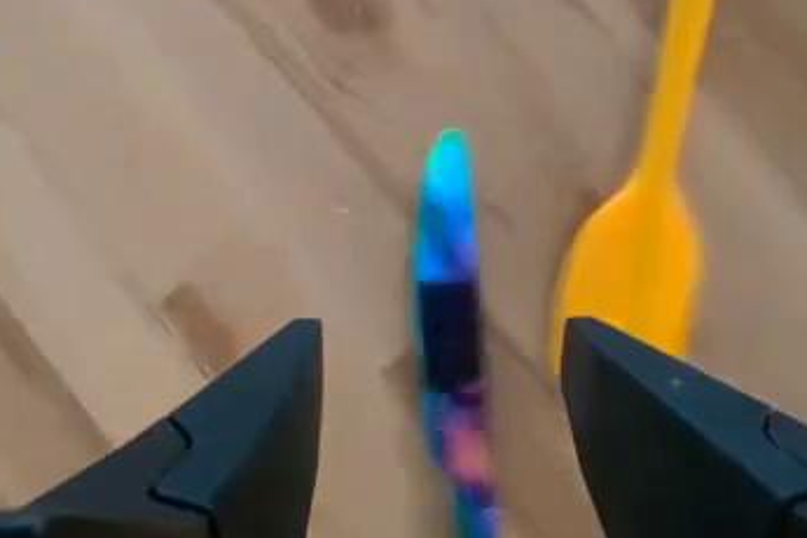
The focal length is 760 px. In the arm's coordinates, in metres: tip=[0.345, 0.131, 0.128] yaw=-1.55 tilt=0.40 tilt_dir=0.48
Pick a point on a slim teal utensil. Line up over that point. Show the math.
Slim teal utensil: pixel (452, 338)
Where the gripper would land: (493, 274)
Gap right in the image: about -0.013 m
Gap up in the image: about -0.021 m
Image right, in the arm's axes = (cos(yaw), sin(yaw)) = (cos(-1.55), sin(-1.55)) = (0.021, -1.000)
Image up, in the arm's axes = (-sin(yaw), cos(yaw)) = (1.000, 0.021)
Move = gap right * image right + gap up * image up = -0.013 * (0.021, -1.000) + (-0.021) * (1.000, 0.021) = (-0.021, 0.013) m
Target = tip + move = (0.345, 0.131) + (-0.021, 0.013) = (0.324, 0.144) m
Distance to move = sqrt((-0.021)^2 + 0.013^2) = 0.025 m
Already lined up (within 0.02 m)? 0.025 >= 0.02, so no
